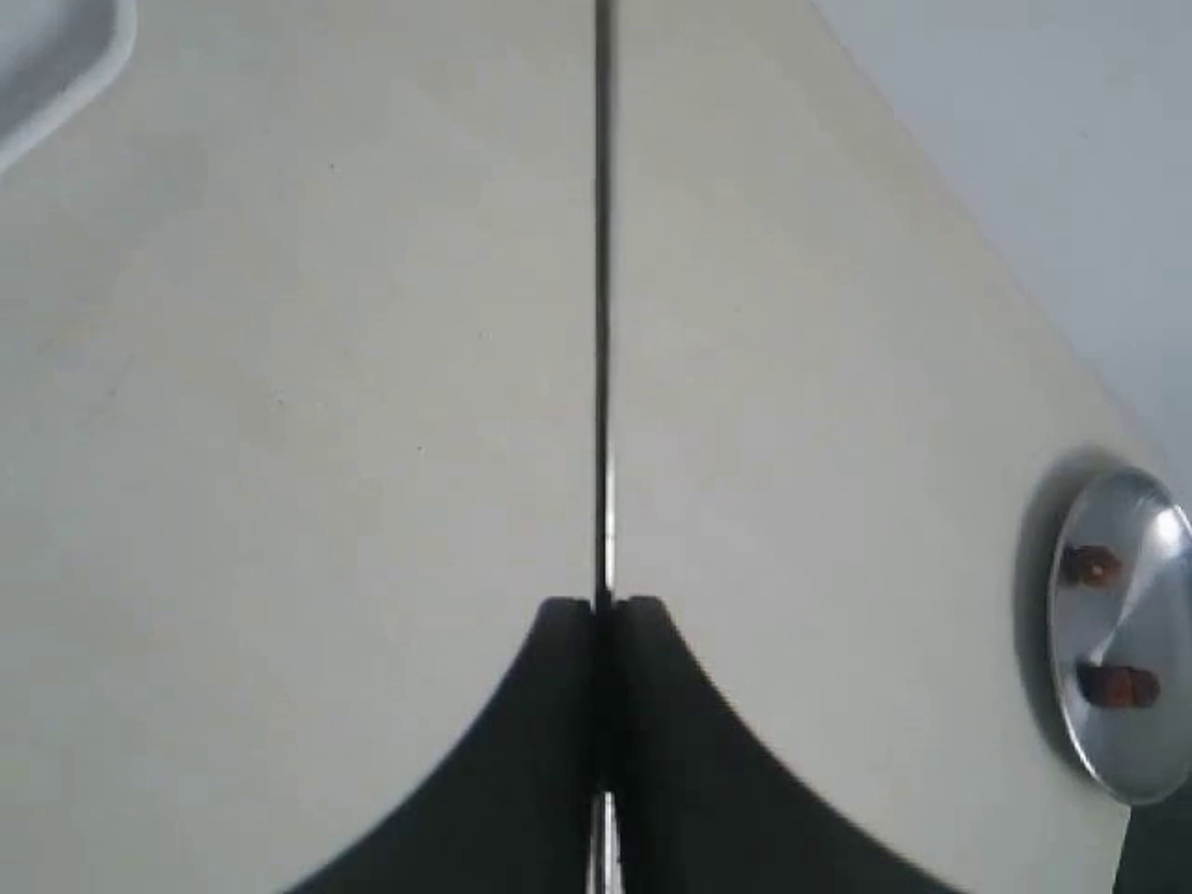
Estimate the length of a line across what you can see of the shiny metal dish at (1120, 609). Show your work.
True span ≈ 18.7 cm
Edge pixels: (1120, 470), (1120, 799)
Span in the image = 799 - 470 = 329 px
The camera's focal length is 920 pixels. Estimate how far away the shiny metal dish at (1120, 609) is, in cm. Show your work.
Distance = focal length × true span / span in the image = 920 × 18.7 / 329 = 52.3 cm
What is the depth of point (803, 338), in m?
0.439
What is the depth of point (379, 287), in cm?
31.9
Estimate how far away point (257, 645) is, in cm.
28.5
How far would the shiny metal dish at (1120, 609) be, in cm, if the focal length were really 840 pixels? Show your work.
Distance = focal length × true span / span in the image = 840 × 18.7 / 329 = 47.7 cm
